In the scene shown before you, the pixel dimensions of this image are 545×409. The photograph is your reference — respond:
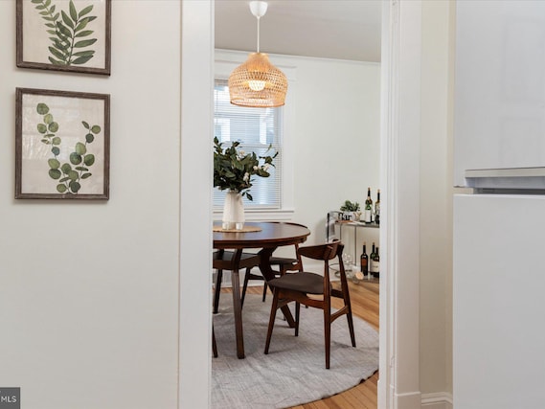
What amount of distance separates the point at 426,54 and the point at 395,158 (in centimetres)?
53

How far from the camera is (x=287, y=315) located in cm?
346

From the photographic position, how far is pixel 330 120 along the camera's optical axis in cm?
539

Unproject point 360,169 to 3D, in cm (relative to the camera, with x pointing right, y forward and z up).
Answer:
(114, 553, 46)

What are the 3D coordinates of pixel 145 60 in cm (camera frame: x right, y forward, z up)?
(-47, 154, 53)

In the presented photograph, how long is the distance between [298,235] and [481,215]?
2372mm

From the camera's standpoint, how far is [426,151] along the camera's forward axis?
2.06 metres

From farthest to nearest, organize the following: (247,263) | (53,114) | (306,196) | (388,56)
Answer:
(306,196)
(247,263)
(388,56)
(53,114)

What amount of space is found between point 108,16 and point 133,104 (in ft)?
1.04

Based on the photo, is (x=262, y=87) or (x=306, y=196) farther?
(x=306, y=196)

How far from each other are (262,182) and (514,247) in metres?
4.50

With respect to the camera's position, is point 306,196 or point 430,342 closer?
point 430,342

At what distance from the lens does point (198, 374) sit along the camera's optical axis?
1.60 meters

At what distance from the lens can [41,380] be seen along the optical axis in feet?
4.79

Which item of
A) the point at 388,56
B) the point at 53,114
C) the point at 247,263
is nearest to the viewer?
the point at 53,114

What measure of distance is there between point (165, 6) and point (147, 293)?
3.50 ft

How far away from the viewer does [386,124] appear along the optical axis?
206cm

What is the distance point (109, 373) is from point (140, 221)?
1.85 ft

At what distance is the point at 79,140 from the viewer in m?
1.47

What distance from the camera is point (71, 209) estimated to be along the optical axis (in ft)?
4.85

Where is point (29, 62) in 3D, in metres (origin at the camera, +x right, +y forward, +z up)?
(-0.83, 1.41, 0.48)

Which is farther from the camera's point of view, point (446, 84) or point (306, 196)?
point (306, 196)

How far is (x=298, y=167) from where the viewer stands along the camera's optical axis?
5253mm
